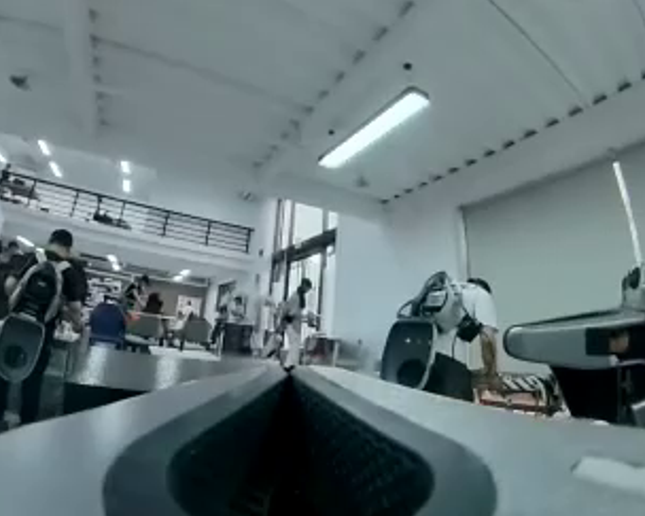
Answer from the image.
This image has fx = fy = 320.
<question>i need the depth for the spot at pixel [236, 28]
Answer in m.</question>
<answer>1.70</answer>
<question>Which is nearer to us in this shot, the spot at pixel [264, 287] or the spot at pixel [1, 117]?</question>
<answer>spot at pixel [1, 117]</answer>
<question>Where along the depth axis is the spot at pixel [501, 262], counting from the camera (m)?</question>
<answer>3.33</answer>
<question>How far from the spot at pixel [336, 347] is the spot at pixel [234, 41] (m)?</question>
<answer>4.02</answer>
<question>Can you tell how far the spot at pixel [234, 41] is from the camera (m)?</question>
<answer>1.80</answer>
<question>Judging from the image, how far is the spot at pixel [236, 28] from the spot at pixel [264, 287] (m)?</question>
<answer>4.09</answer>
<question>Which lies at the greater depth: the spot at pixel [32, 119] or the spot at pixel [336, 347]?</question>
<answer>spot at pixel [336, 347]</answer>
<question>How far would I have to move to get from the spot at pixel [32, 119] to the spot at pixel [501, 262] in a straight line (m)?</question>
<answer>5.33</answer>
